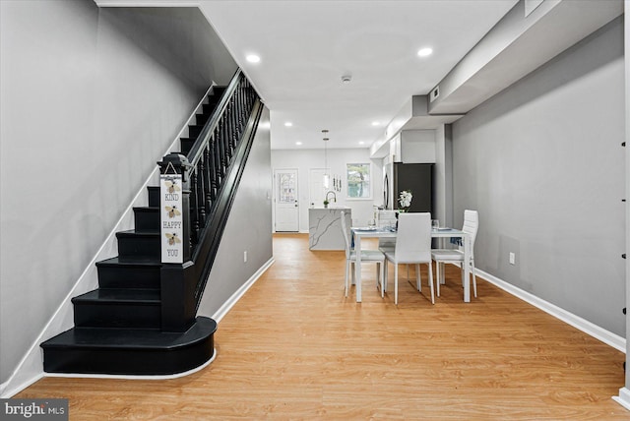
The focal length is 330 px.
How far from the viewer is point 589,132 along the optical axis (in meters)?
2.79

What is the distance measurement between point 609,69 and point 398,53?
186 centimetres

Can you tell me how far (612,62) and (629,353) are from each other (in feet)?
6.96

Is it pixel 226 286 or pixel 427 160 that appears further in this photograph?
pixel 427 160

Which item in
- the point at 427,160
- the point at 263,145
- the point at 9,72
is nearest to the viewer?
the point at 9,72

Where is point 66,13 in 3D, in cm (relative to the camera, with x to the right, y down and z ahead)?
(-173, -138, 233)

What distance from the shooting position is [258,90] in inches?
192

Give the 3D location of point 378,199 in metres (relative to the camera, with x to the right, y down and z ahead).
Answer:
(2.12, -0.38, 11.14)

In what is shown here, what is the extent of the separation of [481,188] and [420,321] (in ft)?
8.44

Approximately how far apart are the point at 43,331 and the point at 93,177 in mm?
1131

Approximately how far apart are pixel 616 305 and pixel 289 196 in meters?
9.33

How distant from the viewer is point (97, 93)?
8.71 ft

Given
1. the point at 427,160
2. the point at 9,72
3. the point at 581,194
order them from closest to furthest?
the point at 9,72 < the point at 581,194 < the point at 427,160

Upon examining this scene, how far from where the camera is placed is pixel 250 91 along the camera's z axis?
4.73 m

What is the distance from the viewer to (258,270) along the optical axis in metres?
4.93

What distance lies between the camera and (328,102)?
5598 millimetres

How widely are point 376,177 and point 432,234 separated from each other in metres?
7.59

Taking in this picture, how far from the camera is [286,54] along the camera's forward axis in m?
3.68

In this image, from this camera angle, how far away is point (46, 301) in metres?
2.16

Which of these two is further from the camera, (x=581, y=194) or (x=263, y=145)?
(x=263, y=145)

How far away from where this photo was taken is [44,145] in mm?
2131

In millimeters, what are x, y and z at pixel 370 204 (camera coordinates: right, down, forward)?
(1875, -216, 11266)
